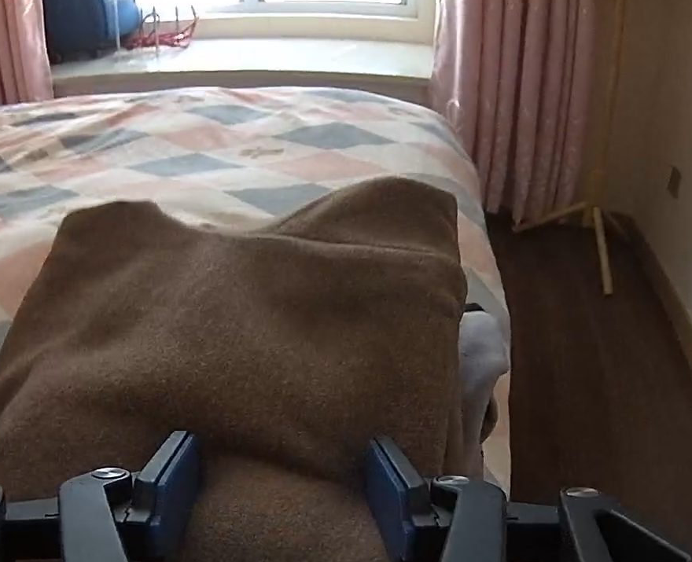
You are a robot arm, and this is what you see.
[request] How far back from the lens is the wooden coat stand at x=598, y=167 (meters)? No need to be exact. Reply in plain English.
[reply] About 1.9 metres.
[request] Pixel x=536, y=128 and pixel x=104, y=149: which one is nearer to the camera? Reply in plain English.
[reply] The nearer one is pixel x=104, y=149.
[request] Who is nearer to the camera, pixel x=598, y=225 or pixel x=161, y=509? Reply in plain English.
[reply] That would be pixel x=161, y=509.
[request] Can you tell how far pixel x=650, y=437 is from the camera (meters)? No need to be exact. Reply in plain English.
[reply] It's 1.3 metres away.
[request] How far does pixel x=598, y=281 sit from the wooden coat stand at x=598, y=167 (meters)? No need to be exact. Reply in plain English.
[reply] 0.4 metres
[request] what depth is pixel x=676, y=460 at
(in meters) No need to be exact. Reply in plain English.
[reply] Maybe 1.2 metres.
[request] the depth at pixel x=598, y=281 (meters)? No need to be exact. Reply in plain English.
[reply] It's 1.8 metres away.
